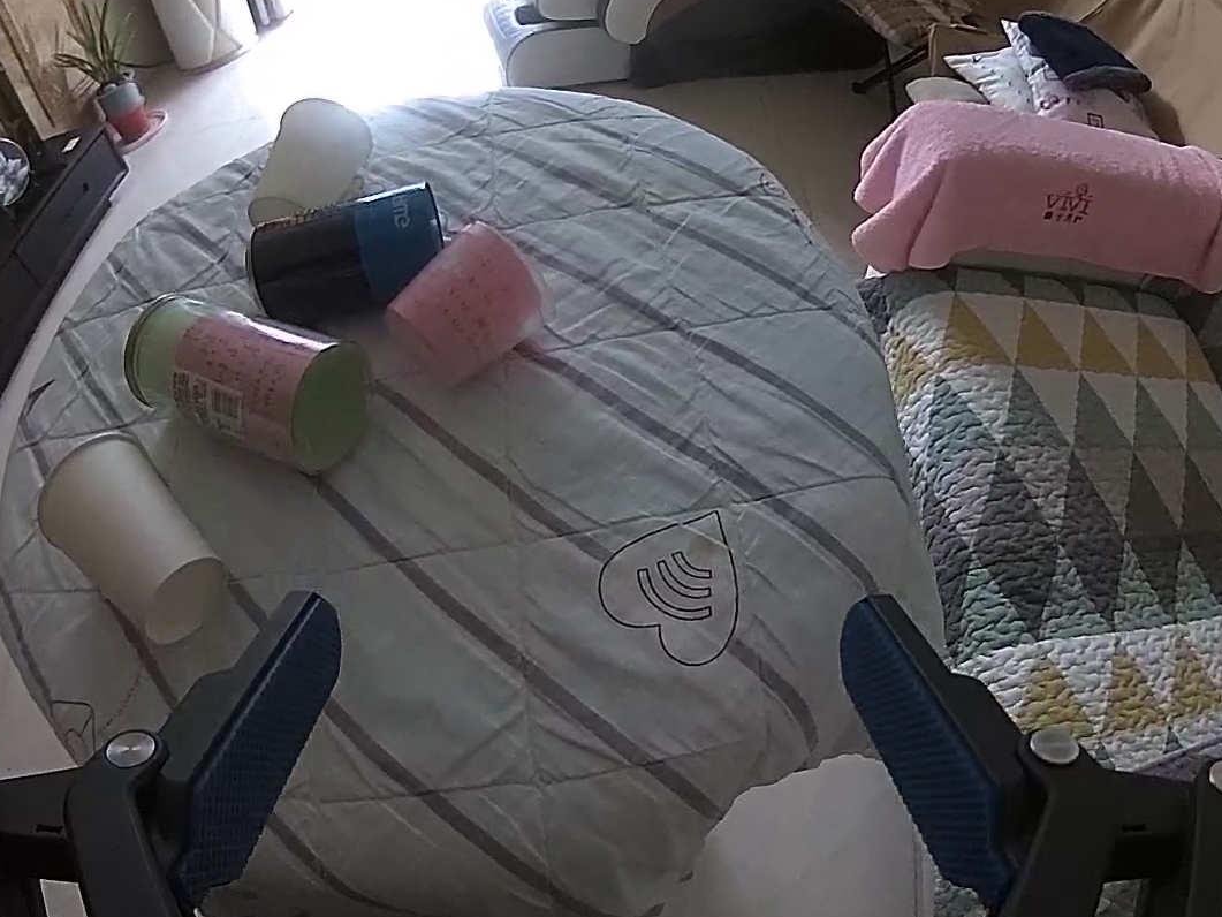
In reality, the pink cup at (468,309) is 7.3 cm wide.
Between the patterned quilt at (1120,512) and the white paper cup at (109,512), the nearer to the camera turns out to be the white paper cup.
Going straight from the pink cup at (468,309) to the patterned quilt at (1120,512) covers 77.2 cm.
